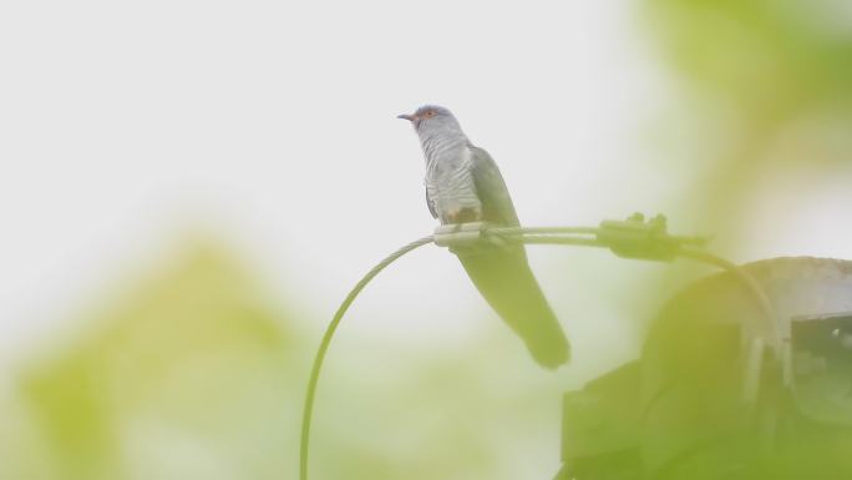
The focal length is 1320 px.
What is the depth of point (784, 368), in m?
0.751
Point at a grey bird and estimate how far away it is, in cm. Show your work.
Position in the image: (493, 205)
Edges: (424, 107), (556, 367)
Size in pixels = sqrt((556 - 424)**2 + (367 - 107)**2) = 292 px
True size ~ 31.0 cm
Distance = focal length * true size / size in pixels = 1320 * 31.0 / 292 = 140.1 cm
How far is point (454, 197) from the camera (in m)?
1.418
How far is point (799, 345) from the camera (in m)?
0.771
